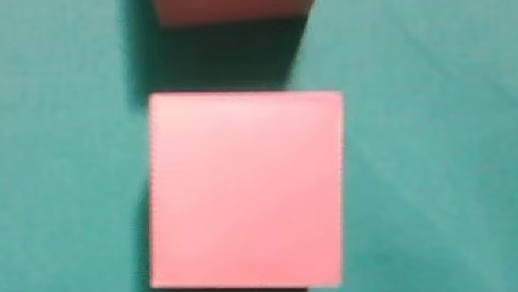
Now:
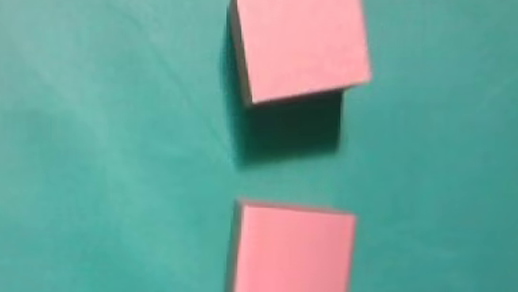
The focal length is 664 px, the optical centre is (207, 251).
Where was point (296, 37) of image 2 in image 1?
out of view
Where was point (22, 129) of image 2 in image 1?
[375, 277]
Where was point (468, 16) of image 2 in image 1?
out of view
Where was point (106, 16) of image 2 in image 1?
[497, 114]
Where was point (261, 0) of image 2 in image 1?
out of view
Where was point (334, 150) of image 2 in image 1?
out of view
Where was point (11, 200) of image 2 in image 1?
out of view
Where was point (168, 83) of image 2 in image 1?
out of view
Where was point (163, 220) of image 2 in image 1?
out of view
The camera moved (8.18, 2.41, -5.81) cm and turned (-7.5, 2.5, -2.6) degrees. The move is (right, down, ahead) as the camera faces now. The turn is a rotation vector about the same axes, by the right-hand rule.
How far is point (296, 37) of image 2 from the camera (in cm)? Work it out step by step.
Same point in image 1: out of view, so can't triangulate
Estimated depth ≈ 16.6 cm
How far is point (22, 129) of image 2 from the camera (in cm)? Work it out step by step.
Same point in image 1: (375, 277)
Lens distortion: small
With the camera's turn undone = (375, 277) rotated by (7.5, -2.5, 2.6) degrees = (346, 197)
Disparity in x = 346 - 22 = 324 px
Pixels from centre = 346 - 207 = 139 px
Depth = (focal length * move right - pixels from centre * move ahead) / disparity = (664 * 8.18 - 139 * (-5.81)) / 324 = (5431.52 - (-807.59)) / 324 = 6239.11 / 324 = 19.3 cm
